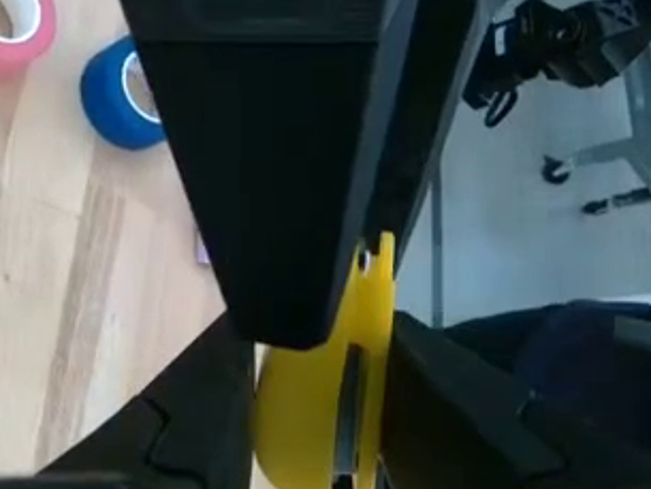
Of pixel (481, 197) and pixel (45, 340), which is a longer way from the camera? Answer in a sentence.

That would be pixel (481, 197).

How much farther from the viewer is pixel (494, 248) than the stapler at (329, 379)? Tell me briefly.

282.5 cm farther.

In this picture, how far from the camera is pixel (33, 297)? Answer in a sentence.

It's 31.6 cm away.

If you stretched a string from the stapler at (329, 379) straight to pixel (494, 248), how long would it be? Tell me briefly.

Roughly 290.5 cm in a straight line.

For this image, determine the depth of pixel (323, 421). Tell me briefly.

Looks like 9.3 cm.

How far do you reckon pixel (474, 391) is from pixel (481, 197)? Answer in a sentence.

It comes to 290.7 cm.

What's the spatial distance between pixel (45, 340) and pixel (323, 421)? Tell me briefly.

Close to 26.2 cm.

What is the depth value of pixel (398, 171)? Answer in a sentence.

It's roughly 11.2 cm from the lens.

